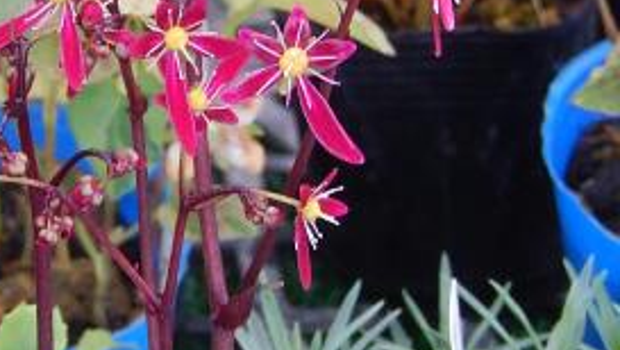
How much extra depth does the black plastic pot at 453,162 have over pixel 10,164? Roughly 29.3 centimetres.
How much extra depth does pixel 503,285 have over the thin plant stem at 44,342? Roughly 27.0 centimetres.
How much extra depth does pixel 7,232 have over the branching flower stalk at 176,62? Roughly 25.7 centimetres.
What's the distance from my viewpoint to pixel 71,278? Somewhere near 65.2 centimetres.
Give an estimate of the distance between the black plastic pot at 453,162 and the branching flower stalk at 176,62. Just about 31.2 centimetres.
